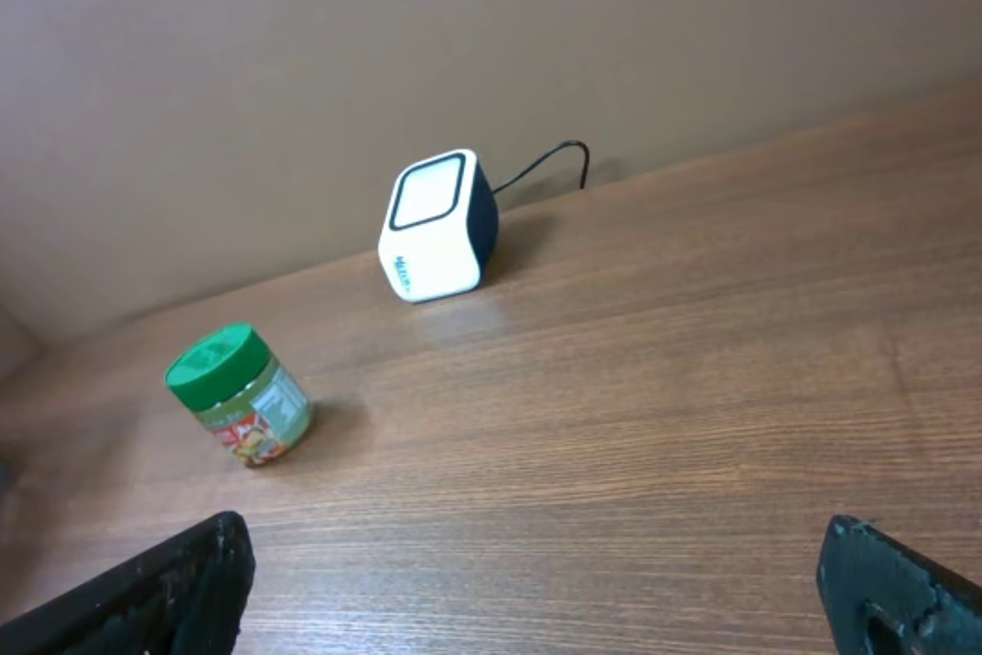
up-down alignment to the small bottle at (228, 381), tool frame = down by 122 millimetres
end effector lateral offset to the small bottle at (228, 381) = left by 204 millimetres
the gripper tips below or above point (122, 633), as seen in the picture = above
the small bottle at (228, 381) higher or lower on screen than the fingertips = higher
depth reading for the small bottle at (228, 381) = 386 millimetres
